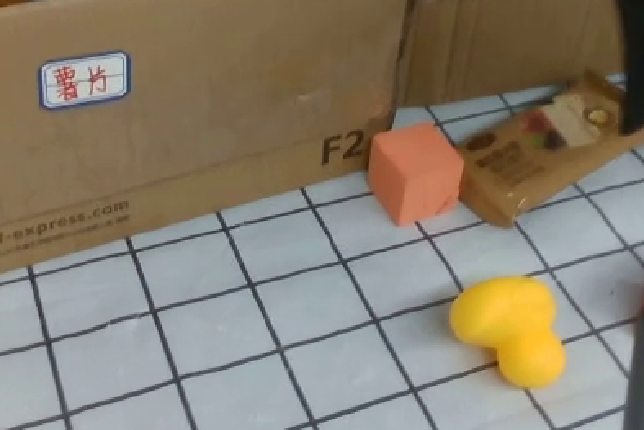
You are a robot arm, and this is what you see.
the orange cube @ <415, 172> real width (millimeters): 50
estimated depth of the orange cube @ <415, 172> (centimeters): 50.6
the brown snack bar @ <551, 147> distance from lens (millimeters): 551
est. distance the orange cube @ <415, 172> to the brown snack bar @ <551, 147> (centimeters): 9.3
